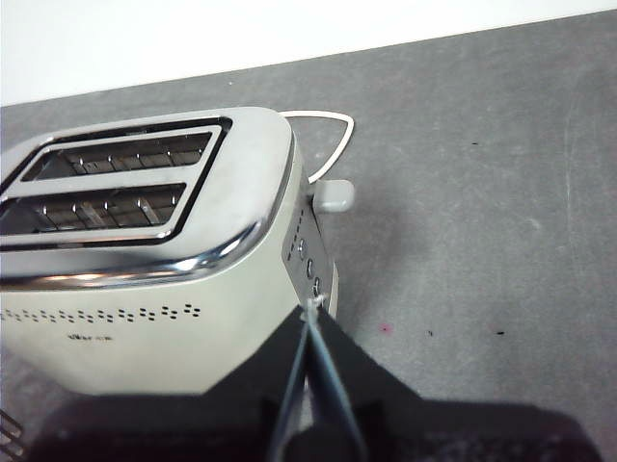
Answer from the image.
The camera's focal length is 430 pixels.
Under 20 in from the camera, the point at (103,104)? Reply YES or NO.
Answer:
NO
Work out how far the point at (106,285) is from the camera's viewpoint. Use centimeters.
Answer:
23
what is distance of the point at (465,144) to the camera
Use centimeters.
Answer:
51
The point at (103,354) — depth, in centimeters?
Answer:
29
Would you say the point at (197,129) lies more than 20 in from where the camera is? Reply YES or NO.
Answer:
NO
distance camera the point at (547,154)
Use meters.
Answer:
0.47
